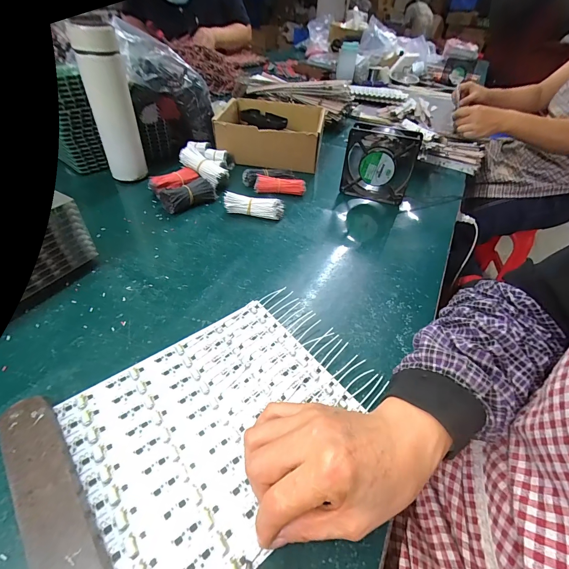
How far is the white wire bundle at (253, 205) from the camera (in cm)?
52.5
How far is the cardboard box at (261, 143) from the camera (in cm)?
73.0
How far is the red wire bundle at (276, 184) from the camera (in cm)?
57.7
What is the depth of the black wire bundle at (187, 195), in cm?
53.6
